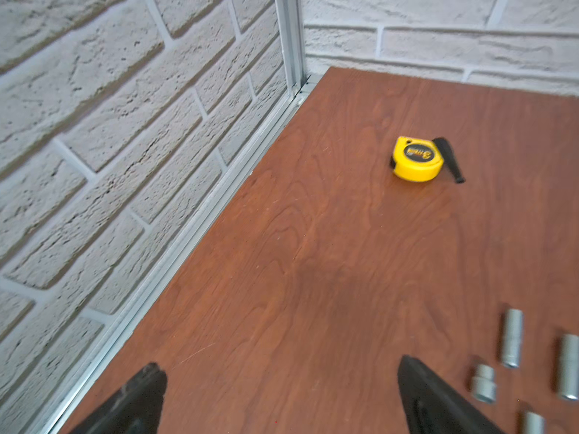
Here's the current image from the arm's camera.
How far ahead along the tool axis is the yellow tape measure at column 417, row 158 from the TCP? Give it in mm. Answer in a sentence.
Looking down the gripper's axis, the fingertips are behind the yellow tape measure at column 417, row 158 by 243 mm.
Aligning with the yellow tape measure at column 417, row 158. Lateral correction? Vertical correction? Give it in mm. Answer in a sentence.
Centering the claw on the yellow tape measure at column 417, row 158 means moving it 162 mm right and 17 mm up.
